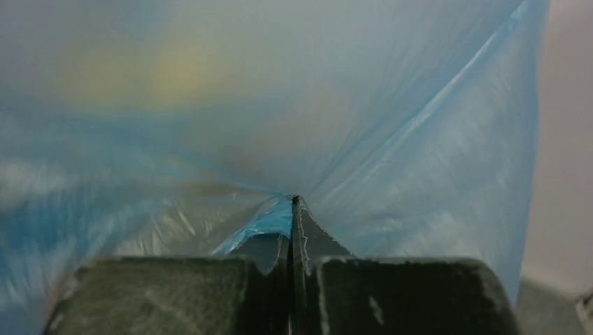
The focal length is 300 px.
Input: Estimate the distance that separates pixel [591, 149] and pixel [195, 262]. Answer in inches.
Output: 24.3
Input: depth from camera for pixel [591, 149]
Answer in inches.
Output: 17.7
Input: Work out how far pixel [463, 271] is from pixel [547, 75]. Answer in inches.
Output: 21.2
Input: From where the camera stands, is pixel [287, 232] or pixel [565, 159] closer?
Output: pixel [287, 232]
Input: Which object has the greater depth, pixel [463, 271] or pixel [547, 76]?
Output: pixel [547, 76]
Input: How far into the scene is pixel [195, 262], counting from the camera? Answer in inches.
Output: 1.3
Input: How far does pixel [547, 76] sit from pixel [287, 232]? Answer in inches.
Output: 20.2
Input: How far from the camera would you say pixel [547, 75] is? Answer in inches.
Output: 16.8
